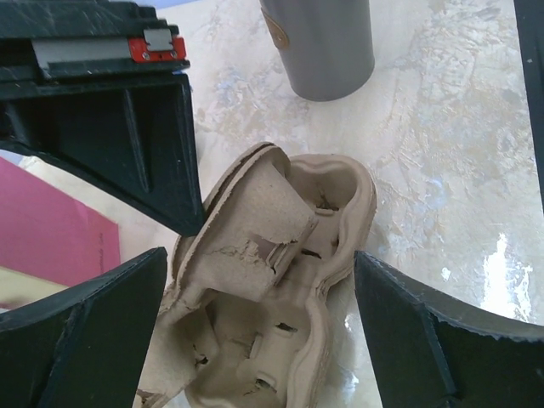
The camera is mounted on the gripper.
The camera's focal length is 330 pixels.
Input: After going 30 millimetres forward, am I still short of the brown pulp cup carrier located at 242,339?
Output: Nope.
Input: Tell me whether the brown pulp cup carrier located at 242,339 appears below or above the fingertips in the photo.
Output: Below.
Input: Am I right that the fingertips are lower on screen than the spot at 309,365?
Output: Nope.
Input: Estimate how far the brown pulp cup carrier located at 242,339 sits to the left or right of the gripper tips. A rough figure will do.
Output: 2 centimetres left.
